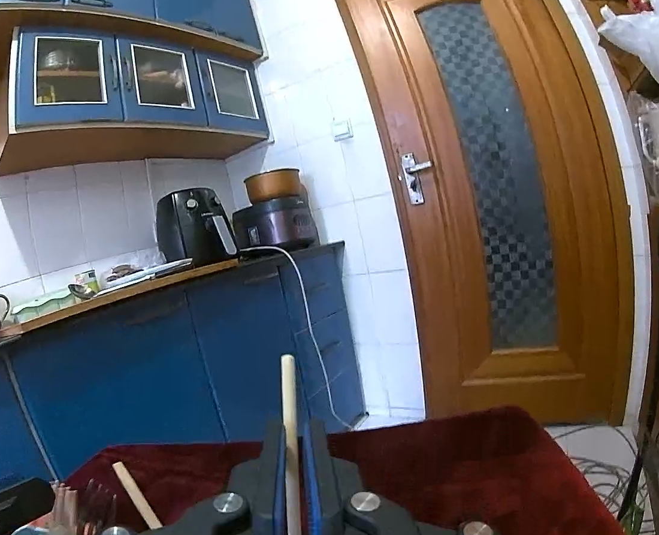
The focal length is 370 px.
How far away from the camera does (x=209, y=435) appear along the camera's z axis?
2.757 feet

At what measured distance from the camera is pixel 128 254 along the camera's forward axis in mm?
1225

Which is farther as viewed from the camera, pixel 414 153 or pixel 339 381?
pixel 339 381

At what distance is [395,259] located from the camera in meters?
1.417

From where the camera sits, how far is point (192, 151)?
4.789ft

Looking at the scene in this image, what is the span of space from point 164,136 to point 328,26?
2.750 feet

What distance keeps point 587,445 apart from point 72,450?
152.3 cm

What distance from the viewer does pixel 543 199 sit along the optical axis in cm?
107.7

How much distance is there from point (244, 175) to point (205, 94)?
1.647ft

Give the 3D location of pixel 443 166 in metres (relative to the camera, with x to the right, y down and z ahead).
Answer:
(0.388, -0.356, 1.190)

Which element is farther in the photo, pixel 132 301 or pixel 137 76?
pixel 137 76

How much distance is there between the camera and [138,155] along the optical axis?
1.259 m

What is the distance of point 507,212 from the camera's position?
1135 millimetres

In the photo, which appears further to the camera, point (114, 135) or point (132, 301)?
point (114, 135)

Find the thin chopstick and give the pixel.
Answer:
(293,521)

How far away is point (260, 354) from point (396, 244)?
67.6 cm

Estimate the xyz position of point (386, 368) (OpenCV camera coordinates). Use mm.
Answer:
(246, 420, 1510)

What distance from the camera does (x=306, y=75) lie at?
1448 millimetres
